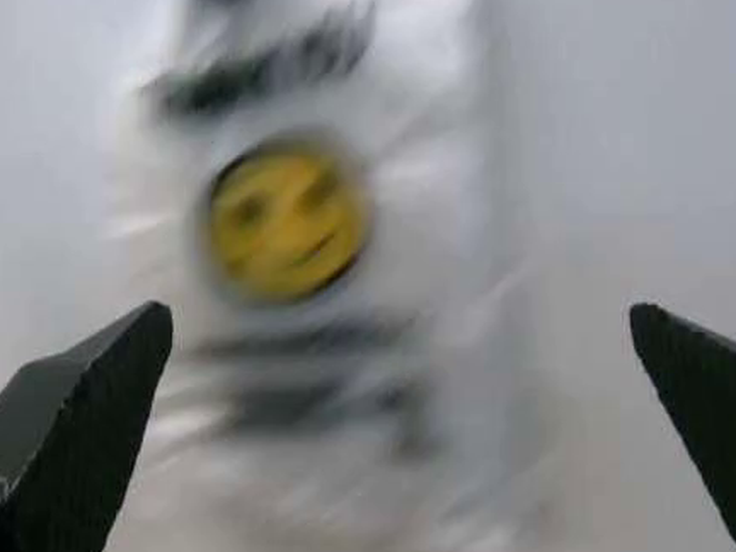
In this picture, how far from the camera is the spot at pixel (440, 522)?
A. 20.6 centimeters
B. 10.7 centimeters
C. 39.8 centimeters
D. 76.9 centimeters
C
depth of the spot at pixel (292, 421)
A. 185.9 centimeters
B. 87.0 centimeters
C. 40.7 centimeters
C
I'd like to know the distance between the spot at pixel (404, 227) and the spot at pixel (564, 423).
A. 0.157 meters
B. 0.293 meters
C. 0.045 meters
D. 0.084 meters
A
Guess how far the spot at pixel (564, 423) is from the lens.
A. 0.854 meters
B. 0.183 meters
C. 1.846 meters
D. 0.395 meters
D
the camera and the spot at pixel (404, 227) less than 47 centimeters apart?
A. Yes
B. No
A
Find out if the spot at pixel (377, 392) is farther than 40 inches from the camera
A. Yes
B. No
B
